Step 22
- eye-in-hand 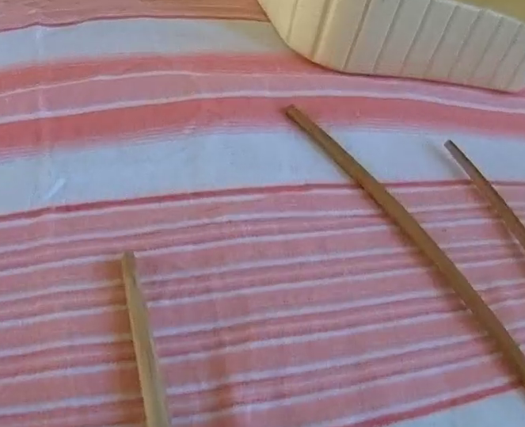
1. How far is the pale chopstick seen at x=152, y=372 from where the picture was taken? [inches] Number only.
4.7
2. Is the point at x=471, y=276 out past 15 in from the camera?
no
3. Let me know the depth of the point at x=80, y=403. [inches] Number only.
4.3
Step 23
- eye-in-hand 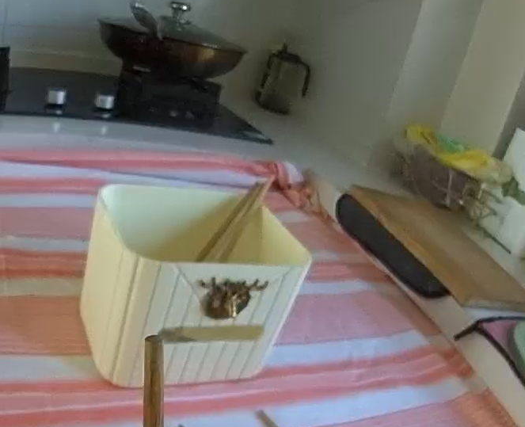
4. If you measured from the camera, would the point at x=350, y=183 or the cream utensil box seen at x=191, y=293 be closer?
cream utensil box seen at x=191, y=293
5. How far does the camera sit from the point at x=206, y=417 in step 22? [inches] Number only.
4.6
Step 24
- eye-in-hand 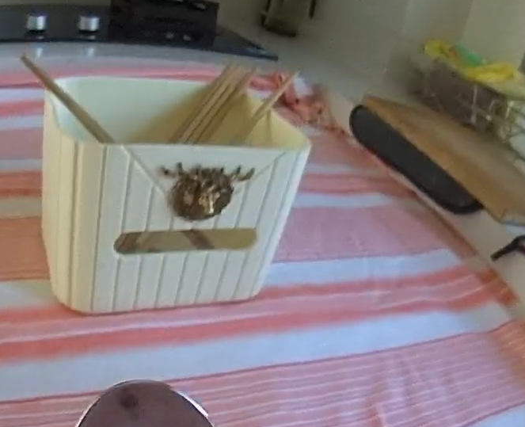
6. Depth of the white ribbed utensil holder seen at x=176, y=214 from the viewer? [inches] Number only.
11.4
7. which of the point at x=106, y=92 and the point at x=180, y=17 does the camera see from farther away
point at x=180, y=17
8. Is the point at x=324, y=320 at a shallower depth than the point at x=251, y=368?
no
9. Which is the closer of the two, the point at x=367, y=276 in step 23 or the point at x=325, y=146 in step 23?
point at x=367, y=276 in step 23
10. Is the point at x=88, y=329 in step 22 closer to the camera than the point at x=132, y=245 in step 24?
yes
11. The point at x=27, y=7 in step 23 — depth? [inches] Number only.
41.5
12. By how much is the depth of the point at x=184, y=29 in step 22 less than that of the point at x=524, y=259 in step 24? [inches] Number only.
10.6
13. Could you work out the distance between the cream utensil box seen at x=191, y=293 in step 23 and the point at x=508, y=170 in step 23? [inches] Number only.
34.2
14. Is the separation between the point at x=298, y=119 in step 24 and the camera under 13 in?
no
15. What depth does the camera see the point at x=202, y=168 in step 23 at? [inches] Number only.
31.2
